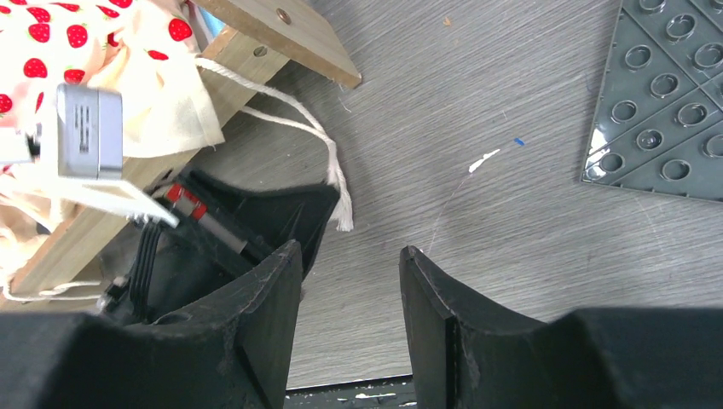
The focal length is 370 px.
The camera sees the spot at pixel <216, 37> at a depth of 9.5 in.
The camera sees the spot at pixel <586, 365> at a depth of 1.4 in.
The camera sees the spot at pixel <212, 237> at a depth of 7.3 in.
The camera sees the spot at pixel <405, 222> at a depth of 12.3 in.
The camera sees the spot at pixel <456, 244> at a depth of 11.6 in.
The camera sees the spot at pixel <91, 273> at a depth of 18.6 in.
